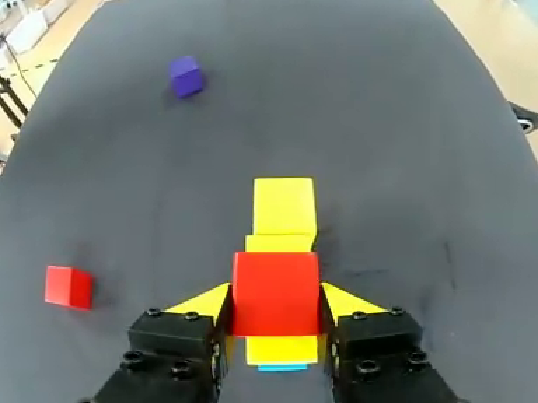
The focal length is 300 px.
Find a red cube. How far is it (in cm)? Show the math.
Location: (273, 287)
Edge pixels: (231, 294), (320, 294)
Span in the image = 320 - 231 = 89 px
Physical span ≈ 3.2 cm
Distance from the camera = focal length × physical span / span in the image = 300 × 3.2 / 89 = 10.8 cm
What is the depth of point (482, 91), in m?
0.33
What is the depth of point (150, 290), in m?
0.20
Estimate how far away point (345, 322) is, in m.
0.08
